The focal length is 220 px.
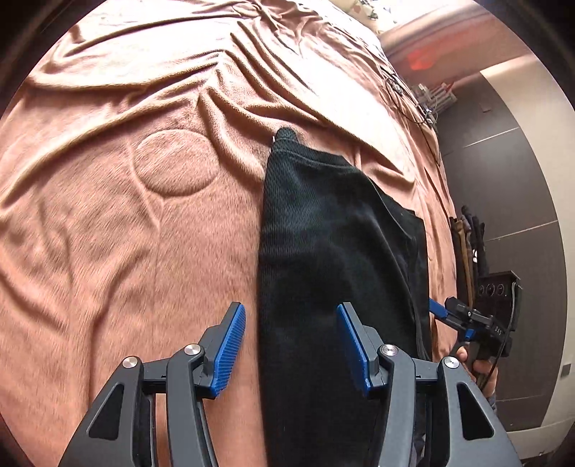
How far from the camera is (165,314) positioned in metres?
0.092

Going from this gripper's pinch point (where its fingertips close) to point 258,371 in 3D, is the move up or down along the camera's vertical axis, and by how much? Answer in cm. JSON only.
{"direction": "down", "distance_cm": 3.9}

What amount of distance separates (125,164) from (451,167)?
6.061 ft

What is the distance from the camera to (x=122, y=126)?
0.291ft

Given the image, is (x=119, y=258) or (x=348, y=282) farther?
(x=348, y=282)

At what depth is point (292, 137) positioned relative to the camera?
168 millimetres

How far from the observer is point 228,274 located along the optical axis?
117 millimetres

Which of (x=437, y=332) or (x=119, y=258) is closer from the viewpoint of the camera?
(x=119, y=258)

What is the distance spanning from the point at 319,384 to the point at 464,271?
560 millimetres

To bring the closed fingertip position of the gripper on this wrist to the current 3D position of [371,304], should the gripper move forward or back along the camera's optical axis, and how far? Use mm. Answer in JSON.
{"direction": "forward", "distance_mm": 37}

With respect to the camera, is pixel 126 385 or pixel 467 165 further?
pixel 467 165

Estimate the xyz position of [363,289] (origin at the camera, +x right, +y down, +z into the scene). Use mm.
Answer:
(58, 33, 163)

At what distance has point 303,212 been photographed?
0.146 metres

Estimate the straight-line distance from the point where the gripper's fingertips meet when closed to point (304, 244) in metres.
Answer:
0.038

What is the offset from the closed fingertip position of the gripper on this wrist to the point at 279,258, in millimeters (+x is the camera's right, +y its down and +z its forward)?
(-6, -28, 0)

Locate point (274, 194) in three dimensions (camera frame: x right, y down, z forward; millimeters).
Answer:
(-10, -35, 141)

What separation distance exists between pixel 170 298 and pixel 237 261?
1.73 inches

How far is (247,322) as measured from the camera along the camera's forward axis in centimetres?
11.8

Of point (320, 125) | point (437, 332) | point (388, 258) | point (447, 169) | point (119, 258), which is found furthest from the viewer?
point (447, 169)

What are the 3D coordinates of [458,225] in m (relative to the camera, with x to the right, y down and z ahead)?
(0.479, -0.061, 0.484)

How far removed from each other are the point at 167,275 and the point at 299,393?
4.10 inches

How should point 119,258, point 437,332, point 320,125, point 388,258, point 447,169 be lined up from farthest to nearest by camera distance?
1. point 447,169
2. point 437,332
3. point 320,125
4. point 388,258
5. point 119,258

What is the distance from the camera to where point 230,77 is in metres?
0.152

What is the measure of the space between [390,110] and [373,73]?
11.3 centimetres

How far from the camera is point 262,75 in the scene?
0.180 m

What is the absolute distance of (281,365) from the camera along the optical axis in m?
0.116

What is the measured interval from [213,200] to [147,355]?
0.093 m
